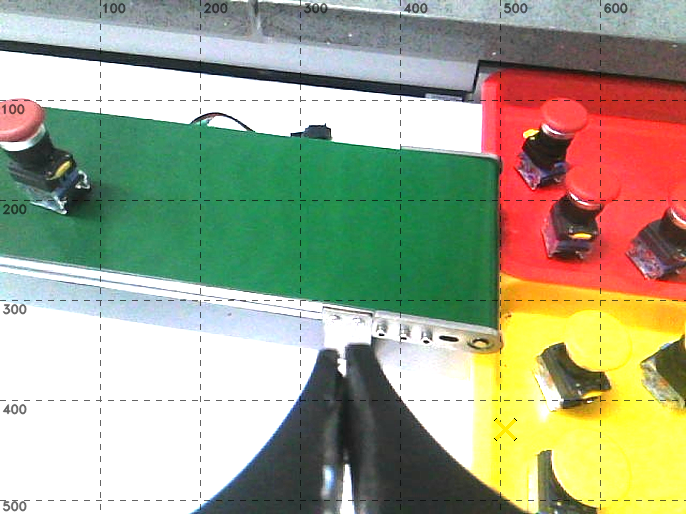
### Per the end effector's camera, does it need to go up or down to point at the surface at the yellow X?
Down.

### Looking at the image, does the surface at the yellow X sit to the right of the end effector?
Yes.

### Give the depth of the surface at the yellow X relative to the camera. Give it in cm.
35.0 cm.

